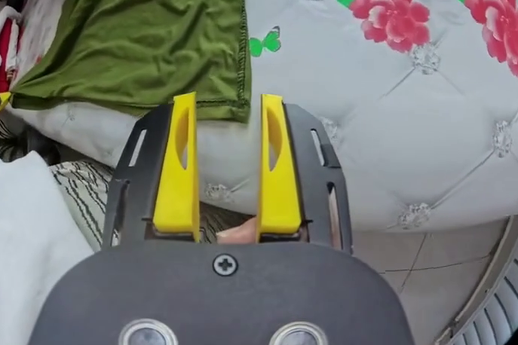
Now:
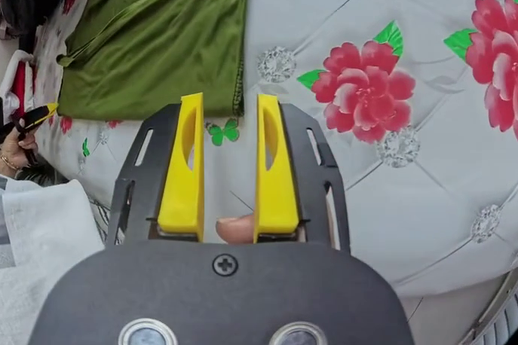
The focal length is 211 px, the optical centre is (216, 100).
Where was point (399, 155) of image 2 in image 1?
[426, 64]
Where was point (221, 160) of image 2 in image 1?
[259, 71]
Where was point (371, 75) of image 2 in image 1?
[395, 1]
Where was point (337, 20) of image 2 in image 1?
out of view
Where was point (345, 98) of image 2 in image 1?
[377, 15]
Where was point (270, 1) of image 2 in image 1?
out of view
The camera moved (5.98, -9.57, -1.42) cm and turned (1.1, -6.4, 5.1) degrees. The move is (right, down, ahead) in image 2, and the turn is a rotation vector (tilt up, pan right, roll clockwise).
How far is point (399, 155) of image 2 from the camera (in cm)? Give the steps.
In image 1: (426, 64)
Lens distortion: too large to triangulate
Depth by eye ≈ 13.4 cm
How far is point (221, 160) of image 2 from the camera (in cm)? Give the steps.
In image 1: (259, 71)
Lens distortion: small
Corrected for the turn = (259, 71) rotated by (-1.1, 6.4, -5.1) degrees = (281, 69)
Shift in y = 69 - 160 = -91 px
Pixels from centre = 69 - 100 = -31 px
Depth = (focal length · move down - pixels from centre · move ahead) / shift = (211 · (-9.57) - (-31) · (-1.42)) / (-91) = (-2019.27 - 44.02) / (-91) = -2063.29 / (-91) = 22.7 cm
